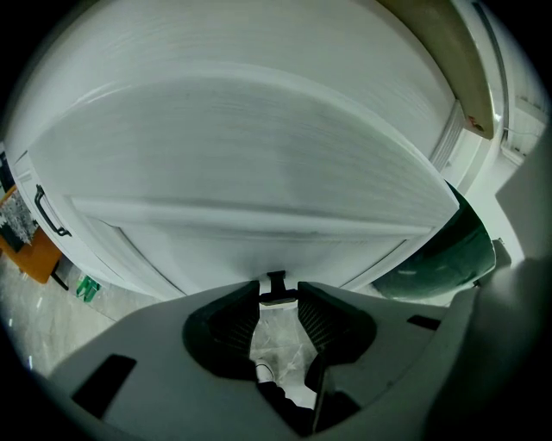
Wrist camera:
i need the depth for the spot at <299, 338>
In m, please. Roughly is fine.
0.40 m
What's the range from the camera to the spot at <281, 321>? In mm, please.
435 mm
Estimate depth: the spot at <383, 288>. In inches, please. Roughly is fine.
23 in
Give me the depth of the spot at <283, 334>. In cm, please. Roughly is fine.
41 cm
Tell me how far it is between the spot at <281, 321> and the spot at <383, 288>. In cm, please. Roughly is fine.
64 cm
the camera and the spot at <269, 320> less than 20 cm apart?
nope
